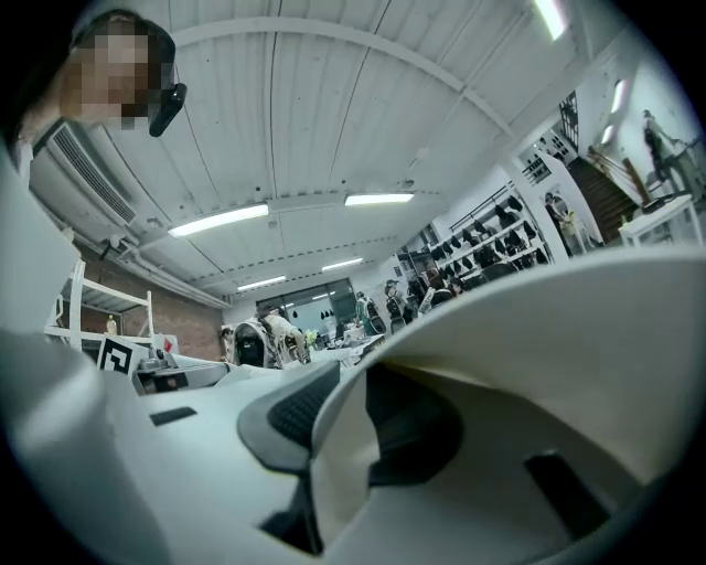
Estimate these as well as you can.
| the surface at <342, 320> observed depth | 15.0 ft |
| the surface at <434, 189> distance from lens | 9.7 ft |
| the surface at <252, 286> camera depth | 12.1 ft |
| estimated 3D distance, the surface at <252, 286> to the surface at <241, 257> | 3.0 ft |
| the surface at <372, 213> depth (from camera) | 10.5 ft |
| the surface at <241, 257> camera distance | 9.9 ft |
